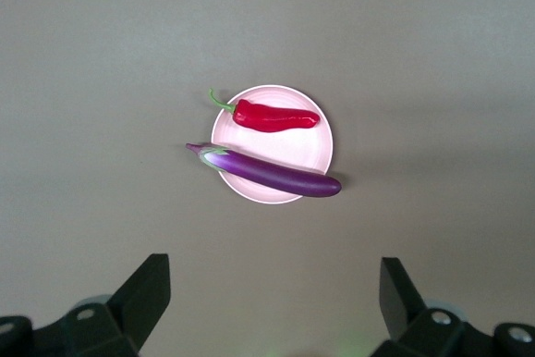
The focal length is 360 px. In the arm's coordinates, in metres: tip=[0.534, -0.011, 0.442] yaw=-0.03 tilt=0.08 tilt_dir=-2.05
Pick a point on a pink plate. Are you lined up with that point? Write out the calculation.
Pink plate: at (297, 148)
Going straight down, the gripper lands at: (300, 138)
Offset right in the image ≈ -0.004 m
Offset up in the image ≈ -0.016 m
Image right, in the arm's axes = (cos(yaw), sin(yaw)) = (cos(-0.03), sin(-0.03)) = (1.000, -0.030)
Image up, in the arm's axes = (-sin(yaw), cos(yaw)) = (0.030, 1.000)
Move = offset right × image right + offset up × image up = -0.004 × (1.000, -0.030) + (-0.016) × (0.030, 1.000) = (-0.004, -0.016) m
New position = tip + move = (0.534, -0.011) + (-0.004, -0.016) = (0.530, -0.027) m
Length of the move = √((-0.004)² + (-0.016)²) = 0.016 m
Lined up (within 0.02 m)? 0.016 < 0.02, so yes
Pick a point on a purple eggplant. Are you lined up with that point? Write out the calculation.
Purple eggplant: at (281, 178)
Going straight down, the gripper lands at: (300, 138)
Offset right in the image ≈ -0.029 m
Offset up in the image ≈ -0.054 m
Image right, in the arm's axes = (cos(yaw), sin(yaw)) = (cos(-0.03), sin(-0.03)) = (1.000, -0.030)
Image up, in the arm's axes = (-sin(yaw), cos(yaw)) = (0.030, 1.000)
Move = offset right × image right + offset up × image up = -0.029 × (1.000, -0.030) + (-0.054) × (0.030, 1.000) = (-0.031, -0.053) m
New position = tip + move = (0.534, -0.011) + (-0.031, -0.053) = (0.503, -0.064) m
Length of the move = √((-0.031)² + (-0.053)²) = 0.061 m
Lined up (within 0.02 m)? 0.061 ≥ 0.02, so no
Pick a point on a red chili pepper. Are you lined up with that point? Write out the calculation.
Red chili pepper: at (261, 117)
Going straight down, the gripper lands at: (300, 138)
Offset right in the image ≈ -0.059 m
Offset up in the image ≈ 0.039 m
Image right, in the arm's axes = (cos(yaw), sin(yaw)) = (cos(-0.03), sin(-0.03)) = (1.000, -0.030)
Image up, in the arm's axes = (-sin(yaw), cos(yaw)) = (0.030, 1.000)
Move = offset right × image right + offset up × image up = -0.059 × (1.000, -0.030) + 0.039 × (0.030, 1.000) = (-0.058, 0.041) m
New position = tip + move = (0.534, -0.011) + (-0.058, 0.041) = (0.476, 0.030) m
Length of the move = √((-0.058)² + 0.041²) = 0.071 m
Lined up (within 0.02 m)? 0.071 ≥ 0.02, so no
